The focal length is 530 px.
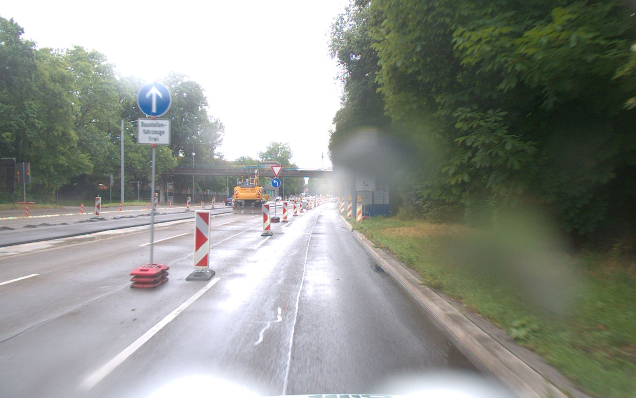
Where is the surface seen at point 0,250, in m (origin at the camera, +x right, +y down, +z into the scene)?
(-9.31, 1.49, 15.42)

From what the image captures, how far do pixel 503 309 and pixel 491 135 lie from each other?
205 inches

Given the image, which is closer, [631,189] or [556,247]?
[631,189]

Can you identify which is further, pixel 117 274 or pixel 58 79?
pixel 58 79

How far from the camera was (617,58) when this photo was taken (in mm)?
7644

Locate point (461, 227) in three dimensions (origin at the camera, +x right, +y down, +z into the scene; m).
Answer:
(5.75, 1.24, 22.18)

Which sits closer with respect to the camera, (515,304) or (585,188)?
(515,304)

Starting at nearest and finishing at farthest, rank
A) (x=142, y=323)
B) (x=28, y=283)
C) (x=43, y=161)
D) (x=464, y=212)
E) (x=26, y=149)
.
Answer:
(x=142, y=323) < (x=28, y=283) < (x=464, y=212) < (x=26, y=149) < (x=43, y=161)

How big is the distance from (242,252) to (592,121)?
943cm

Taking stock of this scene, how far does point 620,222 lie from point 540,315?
586cm

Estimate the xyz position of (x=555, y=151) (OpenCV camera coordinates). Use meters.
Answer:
(4.33, -0.78, 9.99)

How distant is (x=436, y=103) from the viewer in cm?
1174

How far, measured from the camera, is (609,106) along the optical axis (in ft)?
29.4

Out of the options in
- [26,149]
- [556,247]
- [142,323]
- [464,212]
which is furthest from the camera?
[26,149]

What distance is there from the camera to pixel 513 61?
7779 mm

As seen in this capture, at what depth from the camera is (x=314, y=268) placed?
11.8 m

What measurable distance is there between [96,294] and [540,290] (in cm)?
669

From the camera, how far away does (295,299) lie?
839 cm

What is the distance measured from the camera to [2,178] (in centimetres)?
4547

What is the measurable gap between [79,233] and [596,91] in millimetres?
19253

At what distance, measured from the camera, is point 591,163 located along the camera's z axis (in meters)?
9.52

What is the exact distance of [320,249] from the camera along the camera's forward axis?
54.6 ft

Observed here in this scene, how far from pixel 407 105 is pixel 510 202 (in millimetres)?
2873
